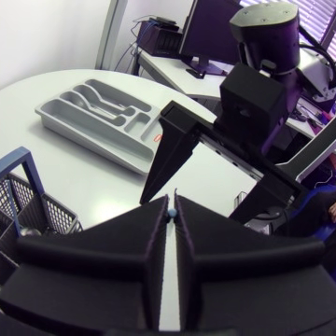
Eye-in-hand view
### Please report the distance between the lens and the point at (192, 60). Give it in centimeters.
138 centimeters

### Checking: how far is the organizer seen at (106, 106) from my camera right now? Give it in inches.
25 inches

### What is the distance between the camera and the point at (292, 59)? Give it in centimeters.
14 centimeters

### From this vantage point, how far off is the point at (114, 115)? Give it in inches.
25 inches

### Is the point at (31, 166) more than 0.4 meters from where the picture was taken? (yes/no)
No

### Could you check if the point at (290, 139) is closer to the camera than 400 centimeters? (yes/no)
Yes

